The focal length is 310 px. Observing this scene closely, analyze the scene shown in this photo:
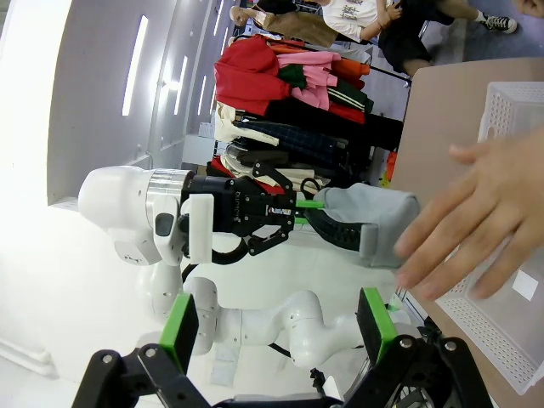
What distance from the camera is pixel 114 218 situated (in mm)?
393

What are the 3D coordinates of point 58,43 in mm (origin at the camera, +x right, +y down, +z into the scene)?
(-1356, -1040, 1378)

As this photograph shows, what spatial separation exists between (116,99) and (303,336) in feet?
8.792

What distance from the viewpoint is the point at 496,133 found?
440 millimetres

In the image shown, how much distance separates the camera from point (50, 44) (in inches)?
53.86

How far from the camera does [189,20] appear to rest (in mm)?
3990

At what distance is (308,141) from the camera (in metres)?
1.778

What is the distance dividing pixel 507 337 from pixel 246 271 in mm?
1616

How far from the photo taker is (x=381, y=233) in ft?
0.902

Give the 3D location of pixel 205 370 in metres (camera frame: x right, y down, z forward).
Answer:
(-0.527, 1.203, 2.068)

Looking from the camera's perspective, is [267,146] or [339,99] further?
[267,146]

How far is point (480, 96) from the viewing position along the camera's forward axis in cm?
52.5

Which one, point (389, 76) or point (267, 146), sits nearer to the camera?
point (267, 146)

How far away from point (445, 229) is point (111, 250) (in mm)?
1985

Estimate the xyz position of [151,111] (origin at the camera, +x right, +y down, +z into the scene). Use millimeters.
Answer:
(-1569, -1249, 3570)

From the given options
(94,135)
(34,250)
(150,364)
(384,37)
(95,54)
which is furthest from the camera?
(94,135)

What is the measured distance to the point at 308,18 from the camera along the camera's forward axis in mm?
2418

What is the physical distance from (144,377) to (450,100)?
2.585ft

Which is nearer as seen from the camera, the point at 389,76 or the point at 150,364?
the point at 150,364

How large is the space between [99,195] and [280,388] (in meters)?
2.270

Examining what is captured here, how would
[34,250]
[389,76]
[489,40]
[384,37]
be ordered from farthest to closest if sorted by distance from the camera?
[389,76]
[34,250]
[384,37]
[489,40]

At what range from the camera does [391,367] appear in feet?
0.294

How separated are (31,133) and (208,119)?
4565mm
